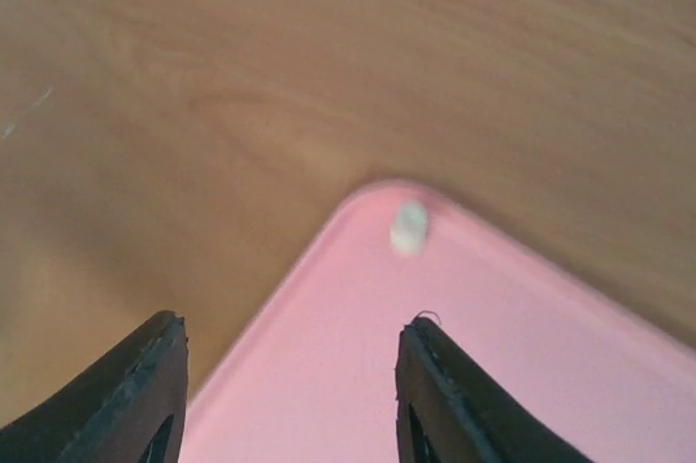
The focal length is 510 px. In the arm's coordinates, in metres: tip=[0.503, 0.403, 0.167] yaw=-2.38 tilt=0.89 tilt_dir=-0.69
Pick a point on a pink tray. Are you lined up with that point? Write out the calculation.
Pink tray: at (298, 401)
Going straight down, the gripper lands at: (346, 375)
Offset right in the picture ≈ -0.022 m
Offset up in the picture ≈ -0.011 m
Picture right, in the arm's axes = (cos(yaw), sin(yaw)) = (cos(-2.38), sin(-2.38)) = (-0.724, -0.690)
Picture up, in the arm's axes = (-sin(yaw), cos(yaw)) = (0.690, -0.724)
Move = offset right * picture right + offset up * picture up = -0.022 * (-0.724, -0.690) + (-0.011) * (0.690, -0.724) = (0.008, 0.023) m
New position = tip + move = (0.503, 0.403) + (0.008, 0.023) = (0.511, 0.426) m
Length of the move = sqrt(0.008^2 + 0.023^2) = 0.024 m
Lined up (within 0.02 m)? 0.024 >= 0.02, so no
